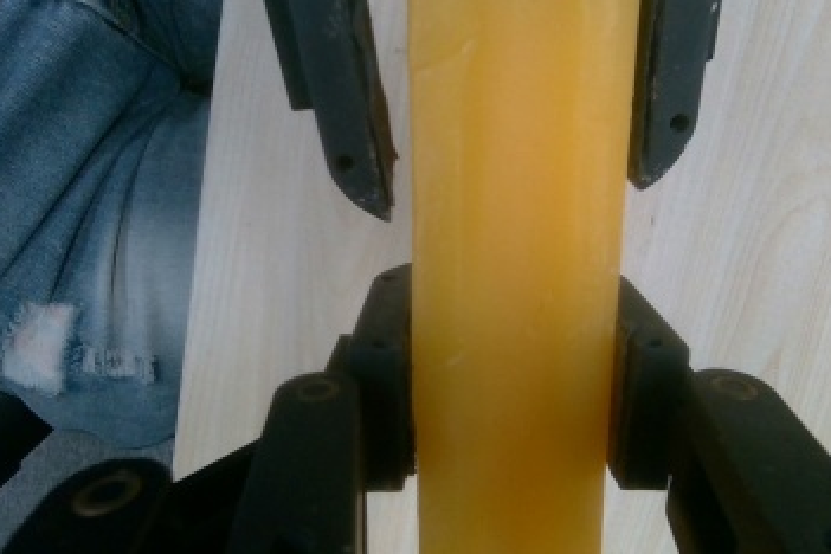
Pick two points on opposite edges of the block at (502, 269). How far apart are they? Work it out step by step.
Physical size ≈ 2.7 cm
Opposite edges: (413, 269), (616, 269)
Apparent size = 616 - 413 = 203 px
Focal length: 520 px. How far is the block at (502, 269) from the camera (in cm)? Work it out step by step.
Distance from the camera = focal length * physical size / apparent size = 520 * 2.7 / 203 = 6.9 cm
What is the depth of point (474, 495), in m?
0.072
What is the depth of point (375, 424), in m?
0.071
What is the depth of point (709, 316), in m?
0.238
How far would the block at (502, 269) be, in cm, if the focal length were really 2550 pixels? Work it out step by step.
Distance from the camera = focal length * physical size / apparent size = 2550 * 2.7 / 203 = 33.9 cm
